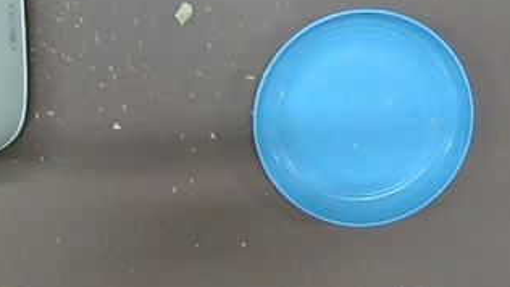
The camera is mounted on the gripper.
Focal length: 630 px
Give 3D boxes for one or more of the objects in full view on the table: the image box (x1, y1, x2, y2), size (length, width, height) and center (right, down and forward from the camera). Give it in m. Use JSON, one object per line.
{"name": "blue plate", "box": [253, 10, 474, 227], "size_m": [0.195, 0.193, 0.017], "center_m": [0.098, -0.023, 0.577]}

